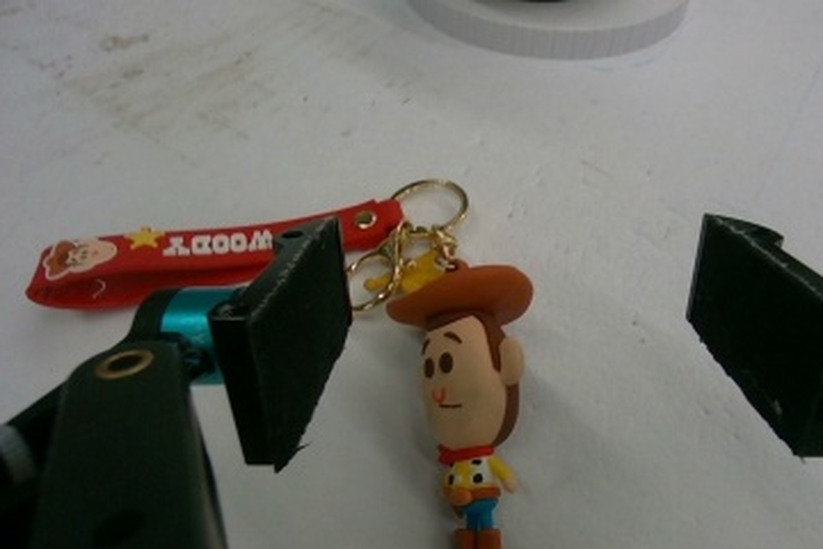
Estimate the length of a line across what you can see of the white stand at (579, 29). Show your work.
Actual size ≈ 12.5 cm
Edges: (440, 29), (675, 29)
Size in pixels = 675 − 440 = 235 px
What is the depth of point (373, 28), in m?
0.26
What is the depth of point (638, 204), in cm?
18.7
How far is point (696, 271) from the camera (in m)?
0.11
